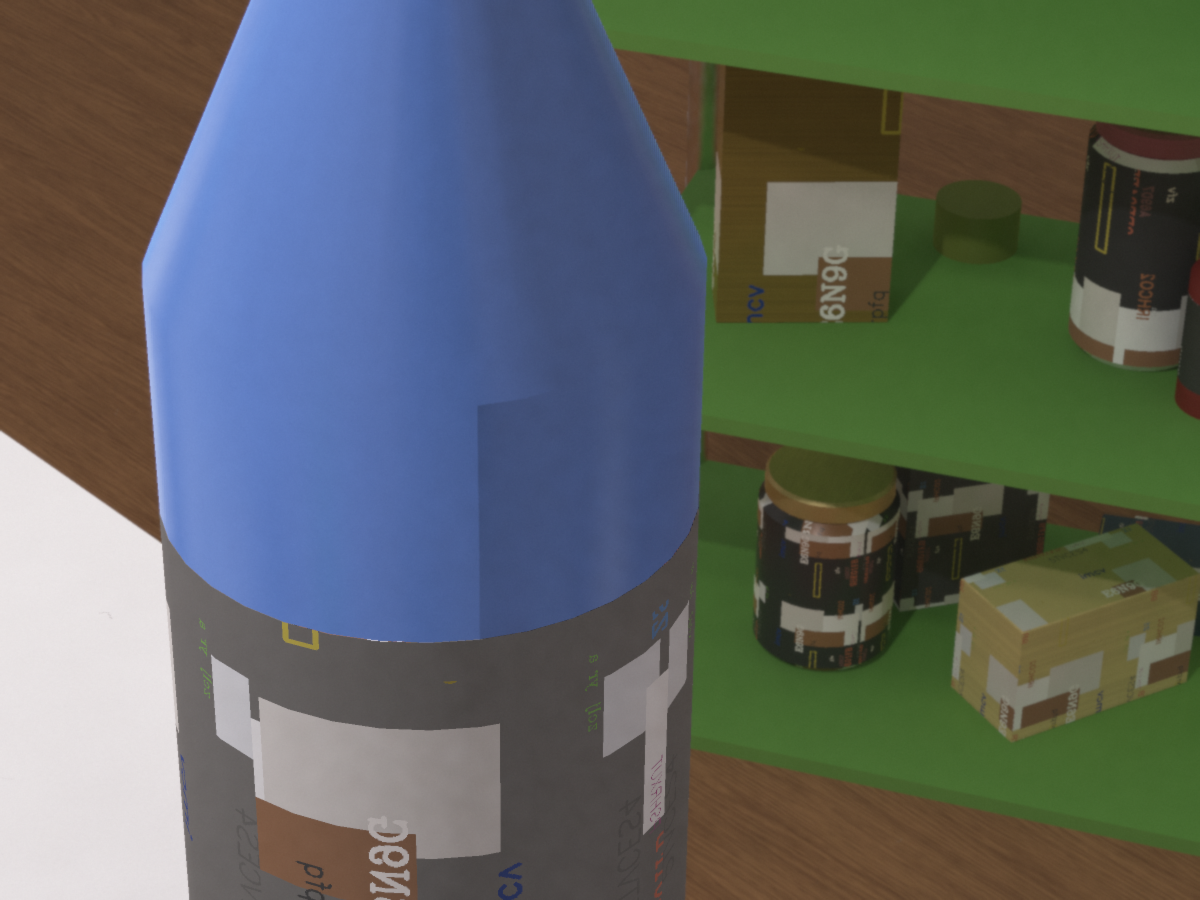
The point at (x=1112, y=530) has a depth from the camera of 190.8 cm.
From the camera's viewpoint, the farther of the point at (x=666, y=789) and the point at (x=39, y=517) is the point at (x=39, y=517).
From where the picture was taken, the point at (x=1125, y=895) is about 167.0 cm away.
